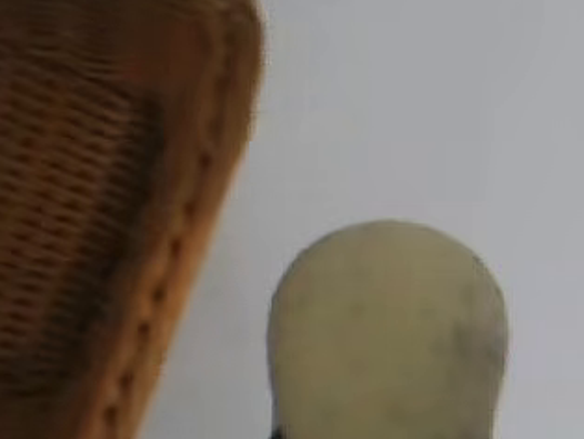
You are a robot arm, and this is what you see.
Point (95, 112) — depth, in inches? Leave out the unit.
13.4
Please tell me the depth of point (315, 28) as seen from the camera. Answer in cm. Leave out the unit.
33.9
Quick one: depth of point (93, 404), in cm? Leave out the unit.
25.9
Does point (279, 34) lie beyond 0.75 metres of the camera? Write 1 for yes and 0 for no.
0
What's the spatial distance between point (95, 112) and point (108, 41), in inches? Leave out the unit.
1.4
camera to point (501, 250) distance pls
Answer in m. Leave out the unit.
0.328
